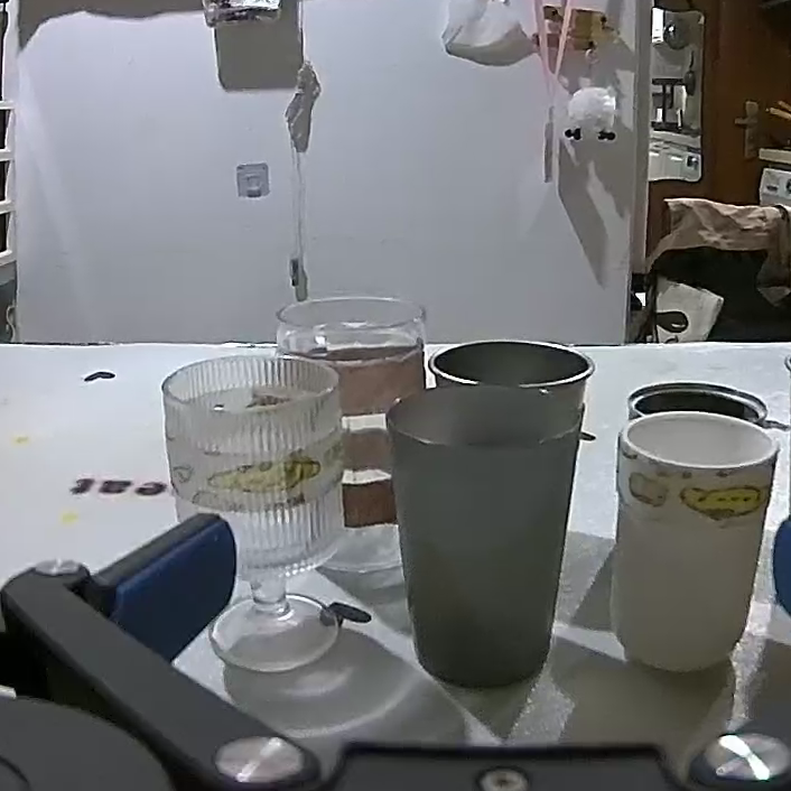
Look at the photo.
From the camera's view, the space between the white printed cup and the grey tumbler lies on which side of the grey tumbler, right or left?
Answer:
Right
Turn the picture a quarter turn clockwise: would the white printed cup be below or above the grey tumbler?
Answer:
Below
